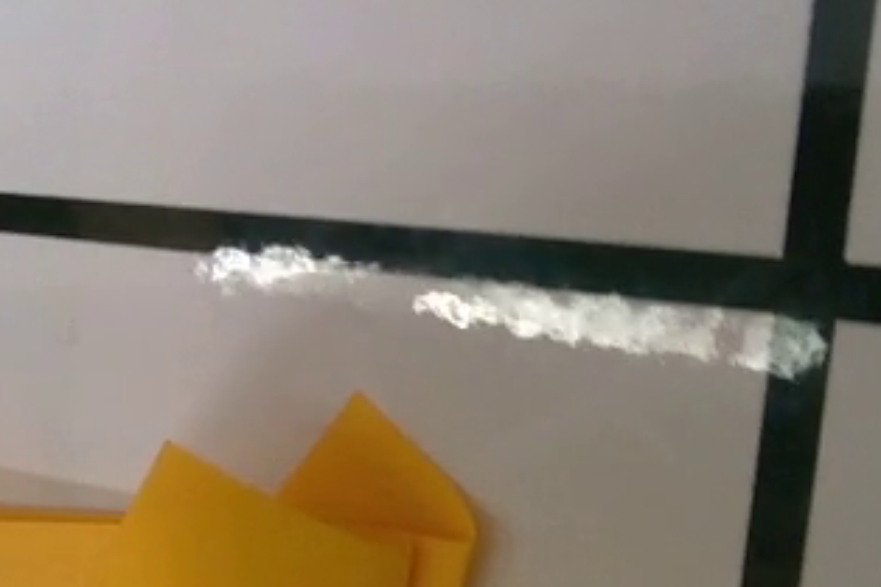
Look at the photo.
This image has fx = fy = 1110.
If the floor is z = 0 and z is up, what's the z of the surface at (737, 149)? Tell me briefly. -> Its height is 0 mm.
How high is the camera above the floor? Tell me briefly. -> The camera is at 82 mm.
